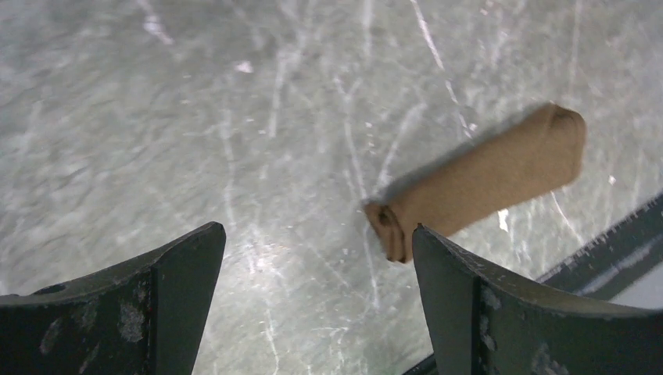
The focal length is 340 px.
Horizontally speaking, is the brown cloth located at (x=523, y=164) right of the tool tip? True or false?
true
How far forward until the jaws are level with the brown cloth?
18.6 cm
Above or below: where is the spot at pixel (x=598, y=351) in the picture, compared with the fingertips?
below
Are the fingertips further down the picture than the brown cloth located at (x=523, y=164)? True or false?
true
